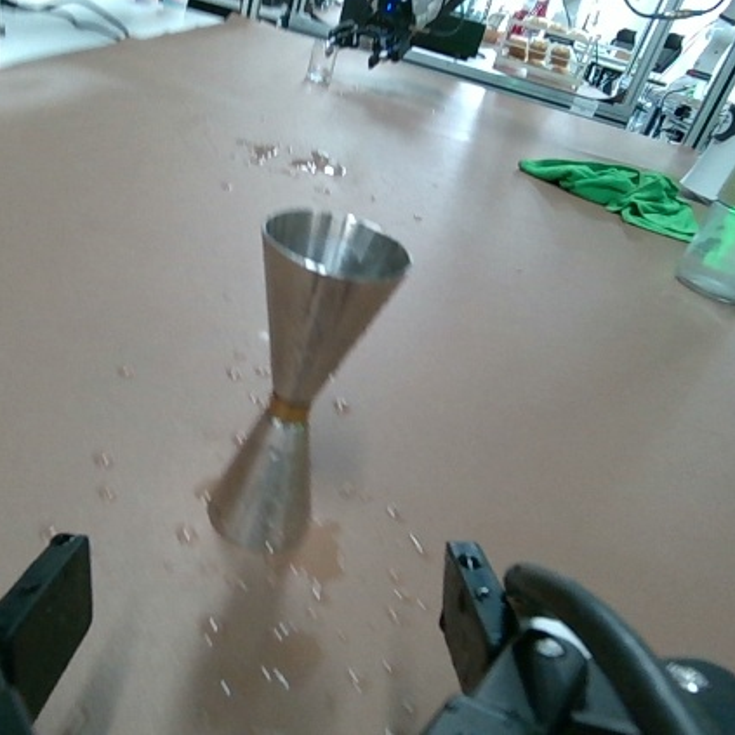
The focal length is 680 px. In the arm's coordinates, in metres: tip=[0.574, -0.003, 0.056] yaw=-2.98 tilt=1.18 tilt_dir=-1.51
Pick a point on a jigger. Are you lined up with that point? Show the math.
Jigger: at (313, 372)
Spot straight below the gripper: (230, 721)
Offset right in the picture ≈ 0.008 m
Offset up in the picture ≈ 0.071 m
Picture right, in the arm's axes = (cos(yaw), sin(yaw)) = (cos(-2.98), sin(-2.98)) = (-0.987, -0.161)
Picture up, in the arm's axes = (-sin(yaw), cos(yaw)) = (0.161, -0.987)
Move = offset right · picture right + offset up · picture up = 0.008 · (-0.987, -0.161) + 0.071 · (0.161, -0.987) = (0.004, -0.071) m
Goal = tip + move = (0.574, -0.003) + (0.004, -0.071) = (0.578, -0.074) m
Length of the move = √(0.004² + (-0.071)²) = 0.071 m
Lined up (within 0.02 m)? 0.071 ≥ 0.02, so no
